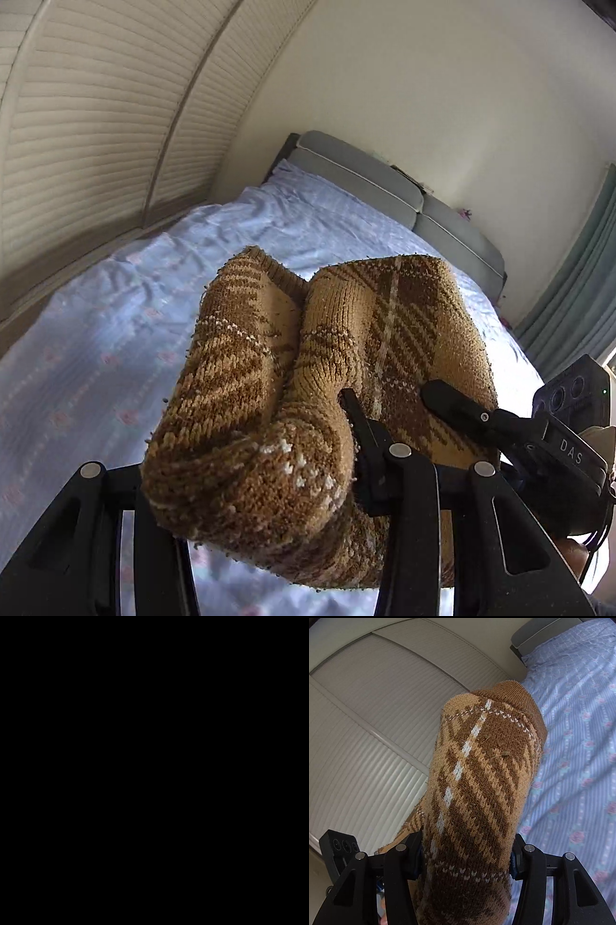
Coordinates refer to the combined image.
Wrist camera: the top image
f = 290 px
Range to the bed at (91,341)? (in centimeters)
roughly 23.7 centimeters
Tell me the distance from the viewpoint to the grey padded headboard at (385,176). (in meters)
roughly 1.729 meters
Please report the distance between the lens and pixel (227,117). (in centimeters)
roughly 154.5 centimeters
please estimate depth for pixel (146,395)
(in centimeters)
roughly 23.5 centimeters
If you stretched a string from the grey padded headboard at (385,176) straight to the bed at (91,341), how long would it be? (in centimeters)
roughly 189.1 centimeters
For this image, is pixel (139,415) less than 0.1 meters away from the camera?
no
